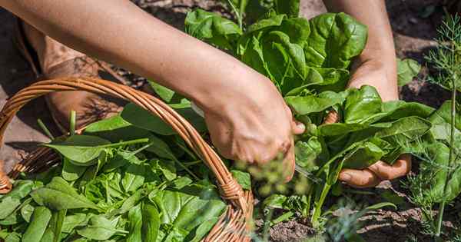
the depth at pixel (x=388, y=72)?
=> ~133 cm
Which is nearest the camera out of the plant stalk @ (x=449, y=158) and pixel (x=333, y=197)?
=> the plant stalk @ (x=449, y=158)
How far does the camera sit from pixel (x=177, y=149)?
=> ~131 cm
